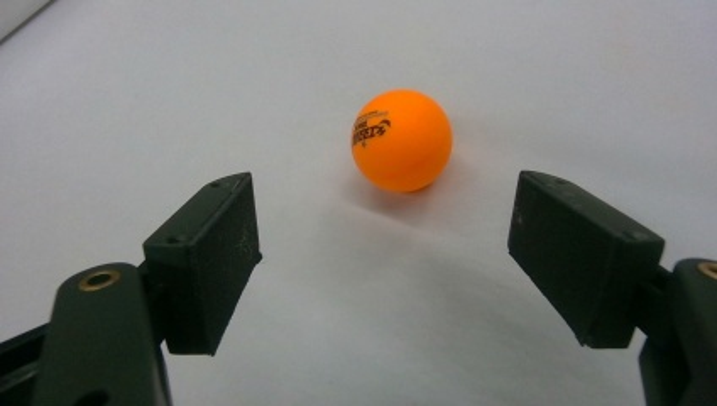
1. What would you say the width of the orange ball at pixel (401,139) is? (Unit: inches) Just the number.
1.4
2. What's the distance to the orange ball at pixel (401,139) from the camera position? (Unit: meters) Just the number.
0.128
